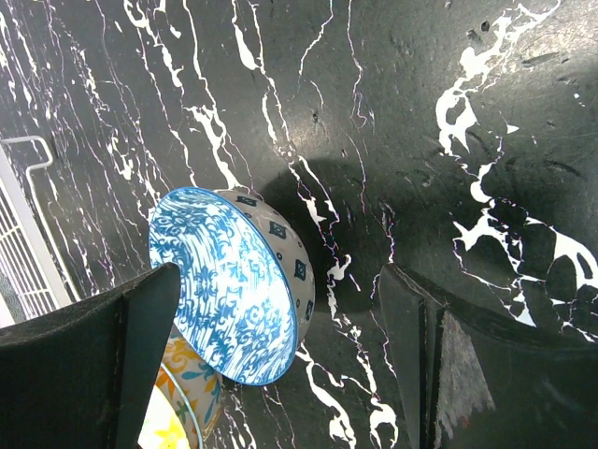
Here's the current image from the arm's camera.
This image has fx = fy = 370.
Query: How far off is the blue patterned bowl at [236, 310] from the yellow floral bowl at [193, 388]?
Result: I'd say 0.087 m.
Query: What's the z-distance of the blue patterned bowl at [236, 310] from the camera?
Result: About 0.253 m.
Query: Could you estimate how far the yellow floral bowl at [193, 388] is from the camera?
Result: Close to 0.287 m.
